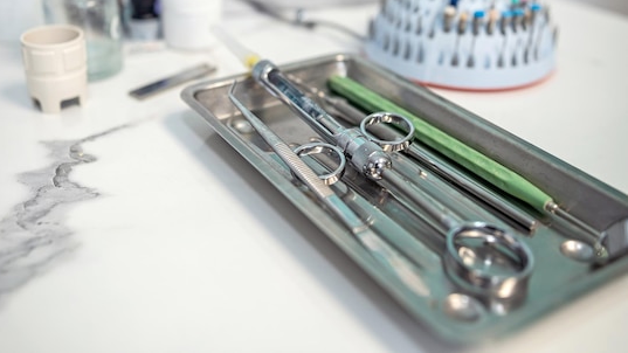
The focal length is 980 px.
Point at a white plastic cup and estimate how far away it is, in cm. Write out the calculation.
Location: (55, 64)
Edges: (52, 25), (60, 111)
Apparent size = sqrt((60 - 52)^2 + (111 - 25)^2) = 86 px
Physical size ≈ 5.0 cm
Distance = focal length * physical size / apparent size = 980 * 5.0 / 86 = 57.0 cm
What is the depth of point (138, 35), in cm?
69.5
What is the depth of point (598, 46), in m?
0.695
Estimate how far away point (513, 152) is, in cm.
50.0
